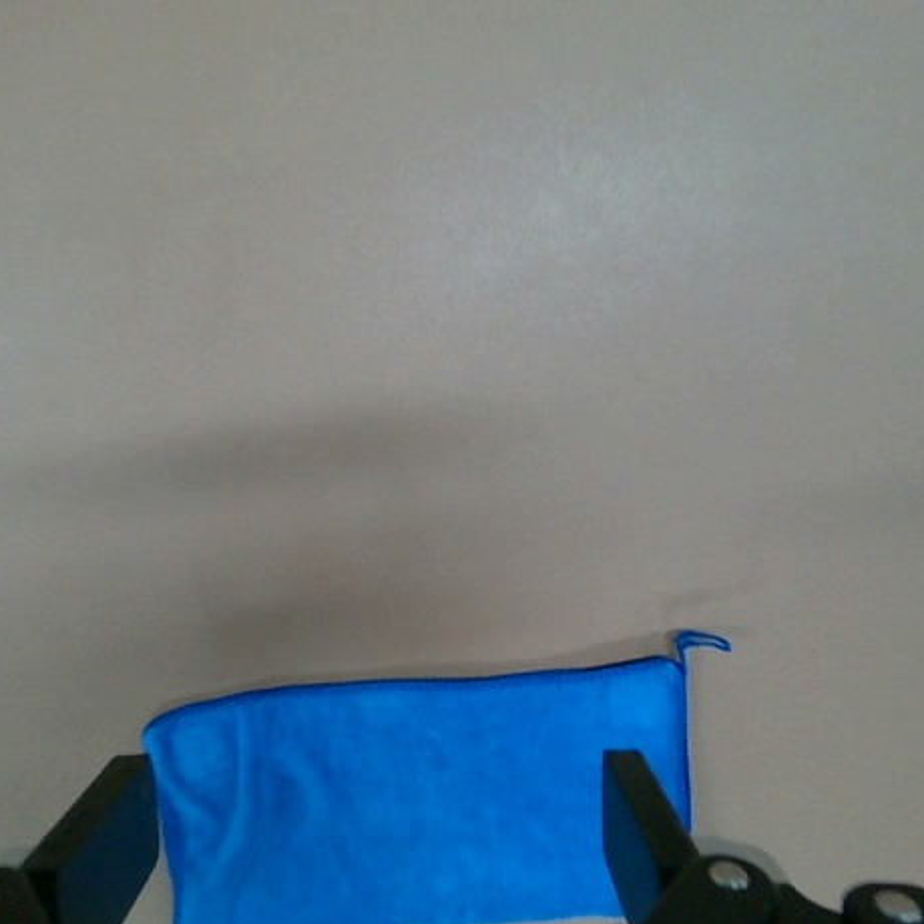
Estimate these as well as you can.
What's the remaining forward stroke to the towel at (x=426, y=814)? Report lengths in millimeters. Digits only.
246
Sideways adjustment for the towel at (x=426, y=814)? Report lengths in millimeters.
11 right
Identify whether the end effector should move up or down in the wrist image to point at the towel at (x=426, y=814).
down
